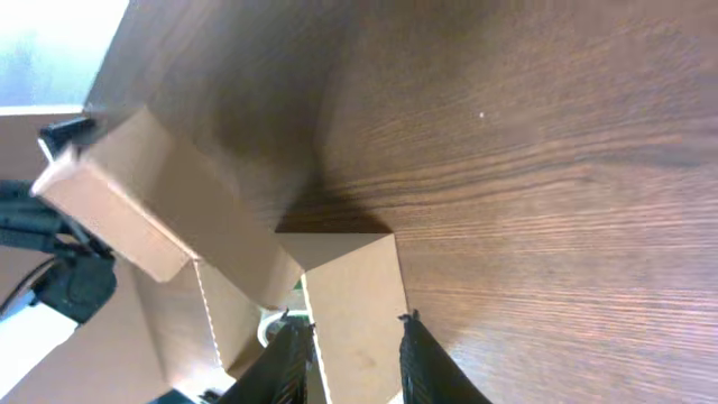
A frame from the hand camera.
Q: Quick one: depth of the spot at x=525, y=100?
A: 220 millimeters
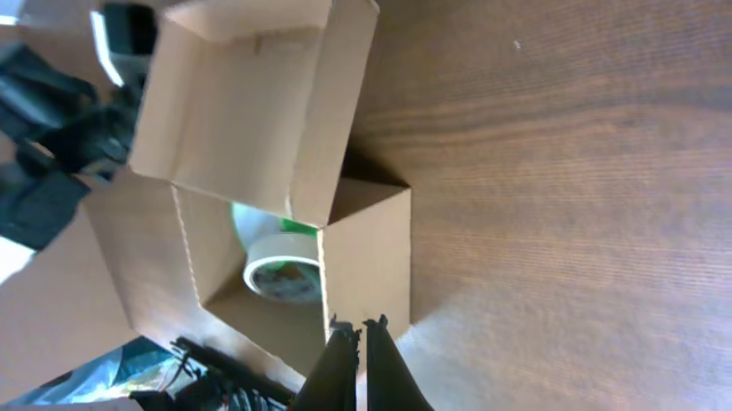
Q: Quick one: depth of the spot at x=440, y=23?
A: 242 millimeters
